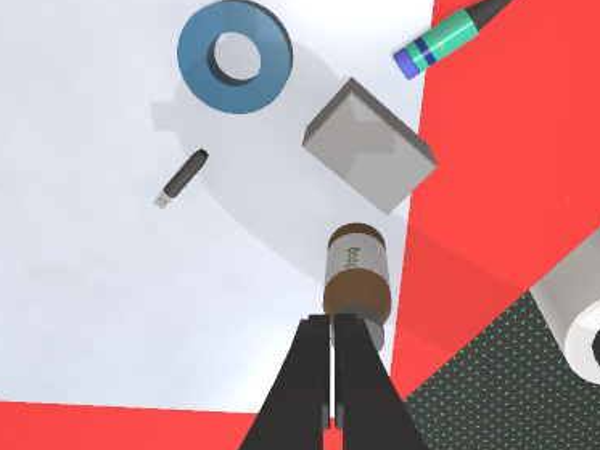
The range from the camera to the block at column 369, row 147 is 29.8 cm.
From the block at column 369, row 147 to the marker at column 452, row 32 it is 8.2 cm.
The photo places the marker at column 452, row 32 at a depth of 28.2 cm.
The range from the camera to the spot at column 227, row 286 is 40.5 cm.
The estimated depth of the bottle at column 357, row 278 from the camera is 30.8 cm.
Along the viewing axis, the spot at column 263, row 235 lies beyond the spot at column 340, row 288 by 7.1 cm.
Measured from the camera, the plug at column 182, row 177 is 35.1 cm away.
